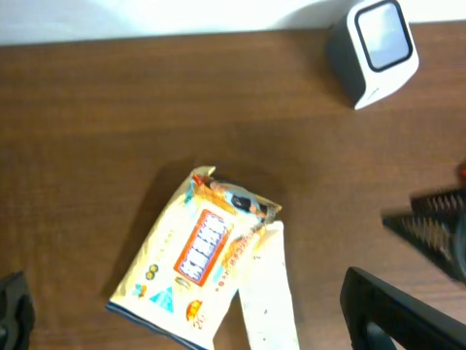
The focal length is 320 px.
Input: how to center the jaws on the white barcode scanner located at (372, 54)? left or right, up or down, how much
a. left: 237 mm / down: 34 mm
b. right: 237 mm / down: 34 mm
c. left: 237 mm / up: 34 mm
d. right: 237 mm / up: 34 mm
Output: d. right: 237 mm / up: 34 mm
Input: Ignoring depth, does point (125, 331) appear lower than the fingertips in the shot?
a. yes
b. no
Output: a. yes
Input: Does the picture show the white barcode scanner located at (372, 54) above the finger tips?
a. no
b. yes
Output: b. yes
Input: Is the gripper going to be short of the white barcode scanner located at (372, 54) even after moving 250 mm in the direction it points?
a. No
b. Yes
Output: b. Yes
